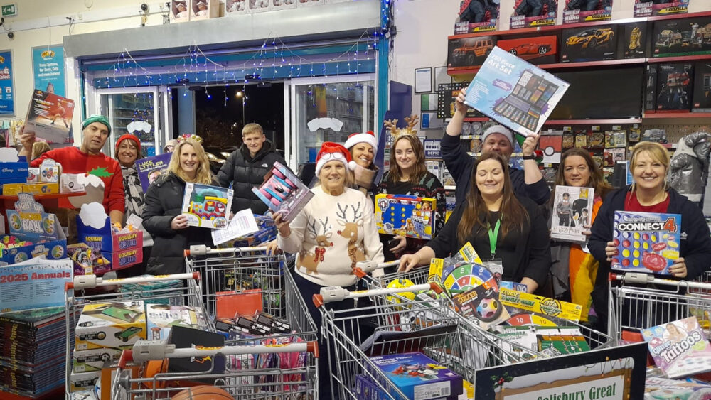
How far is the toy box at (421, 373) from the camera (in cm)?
158.5
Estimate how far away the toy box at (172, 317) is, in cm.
199.5
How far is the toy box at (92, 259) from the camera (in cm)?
298.8
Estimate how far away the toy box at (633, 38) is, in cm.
454.3
